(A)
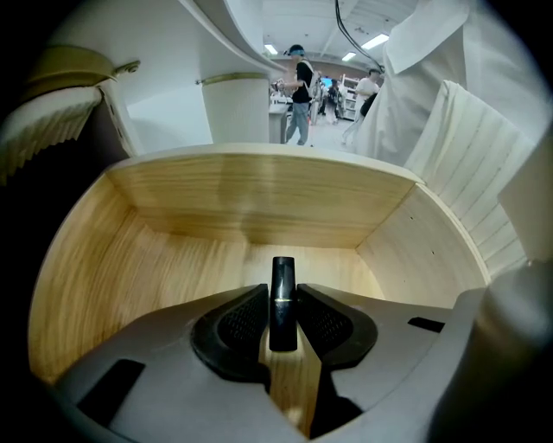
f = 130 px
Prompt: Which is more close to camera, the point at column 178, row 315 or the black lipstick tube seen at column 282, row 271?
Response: the point at column 178, row 315

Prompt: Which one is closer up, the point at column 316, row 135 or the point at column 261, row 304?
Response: the point at column 261, row 304

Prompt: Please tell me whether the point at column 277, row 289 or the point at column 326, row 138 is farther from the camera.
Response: the point at column 326, row 138

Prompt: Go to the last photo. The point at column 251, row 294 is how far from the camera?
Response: approximately 3.1 inches

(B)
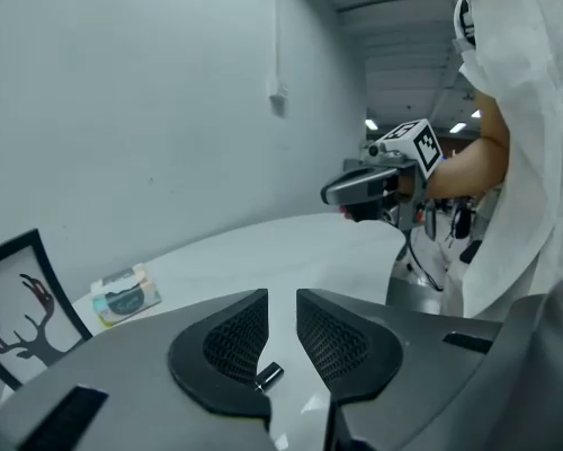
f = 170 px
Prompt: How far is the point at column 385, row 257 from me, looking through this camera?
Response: approximately 17.6 inches

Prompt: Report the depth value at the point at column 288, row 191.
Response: approximately 34.4 inches

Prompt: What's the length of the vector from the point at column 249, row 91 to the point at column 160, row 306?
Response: approximately 29.0 inches

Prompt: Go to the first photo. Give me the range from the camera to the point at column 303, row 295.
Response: approximately 3.6 inches

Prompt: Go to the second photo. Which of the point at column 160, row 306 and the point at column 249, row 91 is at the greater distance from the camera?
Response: the point at column 249, row 91

